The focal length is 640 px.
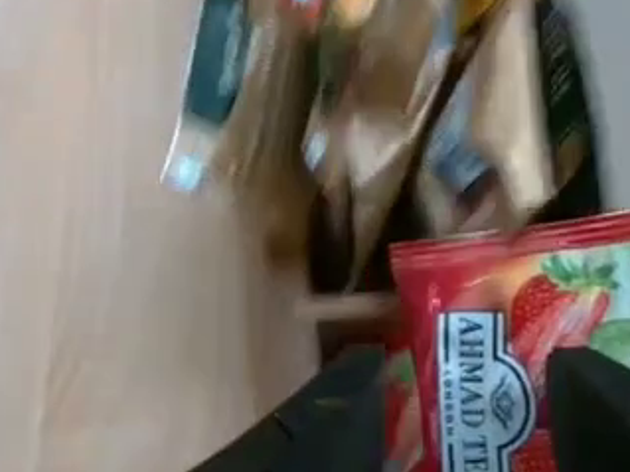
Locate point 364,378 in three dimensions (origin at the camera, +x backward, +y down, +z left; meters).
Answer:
(-0.086, 0.019, -0.007)

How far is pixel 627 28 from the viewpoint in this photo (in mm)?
278

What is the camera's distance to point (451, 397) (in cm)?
11.5

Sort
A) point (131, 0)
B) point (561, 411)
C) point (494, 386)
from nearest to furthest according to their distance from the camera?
point (561, 411)
point (494, 386)
point (131, 0)

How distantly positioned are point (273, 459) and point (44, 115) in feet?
0.526

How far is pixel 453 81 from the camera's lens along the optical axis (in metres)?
0.136

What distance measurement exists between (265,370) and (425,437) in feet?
0.212

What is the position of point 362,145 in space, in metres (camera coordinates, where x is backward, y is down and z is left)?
(-0.141, -0.020, -0.011)

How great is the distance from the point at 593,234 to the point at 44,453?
130mm

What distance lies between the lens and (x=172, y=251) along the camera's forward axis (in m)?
0.183

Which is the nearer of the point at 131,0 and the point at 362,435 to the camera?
the point at 362,435

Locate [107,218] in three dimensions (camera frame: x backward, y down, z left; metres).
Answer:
(-0.185, -0.005, 0.056)

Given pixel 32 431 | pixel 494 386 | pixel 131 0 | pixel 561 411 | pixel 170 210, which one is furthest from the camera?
pixel 131 0

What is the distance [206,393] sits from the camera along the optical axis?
0.166 meters

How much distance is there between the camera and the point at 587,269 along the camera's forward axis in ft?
0.368

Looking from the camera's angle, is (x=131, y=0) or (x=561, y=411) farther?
(x=131, y=0)

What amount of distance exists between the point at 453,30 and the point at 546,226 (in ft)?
0.164

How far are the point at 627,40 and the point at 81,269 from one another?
0.243 m

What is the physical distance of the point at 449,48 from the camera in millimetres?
137

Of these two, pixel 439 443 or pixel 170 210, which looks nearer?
pixel 439 443

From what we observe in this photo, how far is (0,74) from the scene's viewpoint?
0.199 meters

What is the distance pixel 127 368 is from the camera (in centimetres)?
16.6
